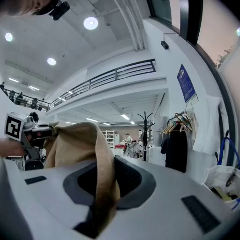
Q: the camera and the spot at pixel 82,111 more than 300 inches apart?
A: no
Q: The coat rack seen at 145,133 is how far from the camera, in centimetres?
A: 137.1 centimetres
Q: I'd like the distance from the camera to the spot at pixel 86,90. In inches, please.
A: 107.1 inches
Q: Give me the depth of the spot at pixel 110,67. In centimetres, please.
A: 271.4 centimetres
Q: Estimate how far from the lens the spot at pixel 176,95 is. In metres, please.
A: 1.143 metres
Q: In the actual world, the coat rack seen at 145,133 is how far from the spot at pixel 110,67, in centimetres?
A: 308.1 centimetres
